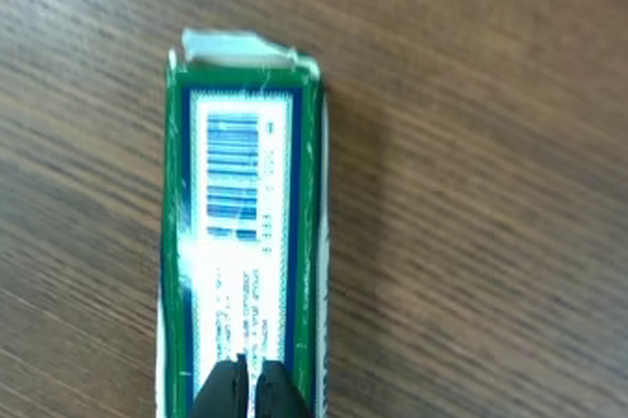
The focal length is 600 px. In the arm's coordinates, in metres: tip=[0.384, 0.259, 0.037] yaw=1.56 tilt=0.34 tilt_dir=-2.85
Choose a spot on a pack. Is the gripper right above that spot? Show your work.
Pack: pixel (240, 281)
Spot straight below the gripper: (258, 350)
Offset right in the image ≈ -0.003 m
Offset up in the image ≈ 0.013 m
Image right, in the arm's axes = (cos(yaw), sin(yaw)) = (cos(1.56), sin(1.56)) = (0.011, 1.000)
Image up, in the arm's axes = (-sin(yaw), cos(yaw)) = (-1.000, 0.011)
Move = offset right * image right + offset up * image up = -0.003 * (0.011, 1.000) + 0.013 * (-1.000, 0.011) = (-0.013, -0.003) m
New position = tip + move = (0.384, 0.259) + (-0.013, -0.003) = (0.371, 0.256) m
Length of the move = sqrt((-0.013)^2 + (-0.003)^2) = 0.013 m
Lined up (within 0.02 m)? 0.013 < 0.02, so yes
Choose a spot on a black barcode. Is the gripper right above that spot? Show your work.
Black barcode: pixel (233, 169)
Spot straight below the gripper: (258, 350)
Offset right in the image ≈ -0.004 m
Offset up in the image ≈ 0.033 m
Image right, in the arm's axes = (cos(yaw), sin(yaw)) = (cos(1.56), sin(1.56)) = (0.011, 1.000)
Image up, in the arm's axes = (-sin(yaw), cos(yaw)) = (-1.000, 0.011)
Move = offset right * image right + offset up * image up = -0.004 * (0.011, 1.000) + 0.033 * (-1.000, 0.011) = (-0.033, -0.004) m
New position = tip + move = (0.384, 0.259) + (-0.033, -0.004) = (0.351, 0.255) m
Length of the move = sqrt((-0.033)^2 + (-0.004)^2) = 0.033 m
Lined up (within 0.02 m)? 0.033 >= 0.02, so no
